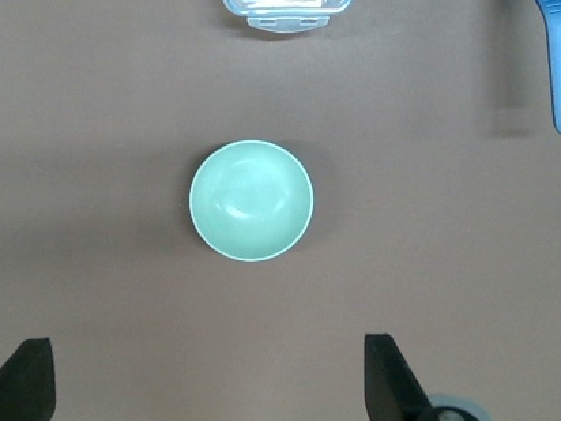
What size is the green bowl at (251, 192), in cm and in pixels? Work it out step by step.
True size ≈ 13.9 cm
Opposite edges: (208, 243), (294, 157)
Size in pixels = √((294 - 208)² + (243 - 157)²) = 122 px
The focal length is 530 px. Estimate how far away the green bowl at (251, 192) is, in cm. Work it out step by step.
Depth = focal length × true size / size in pixels = 530 × 13.9 / 122 = 60.4 cm
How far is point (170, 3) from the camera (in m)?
0.593
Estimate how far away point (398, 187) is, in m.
0.625
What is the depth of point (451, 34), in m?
0.599
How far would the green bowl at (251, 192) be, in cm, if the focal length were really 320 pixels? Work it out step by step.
Depth = focal length × true size / size in pixels = 320 × 13.9 / 122 = 36.5 cm
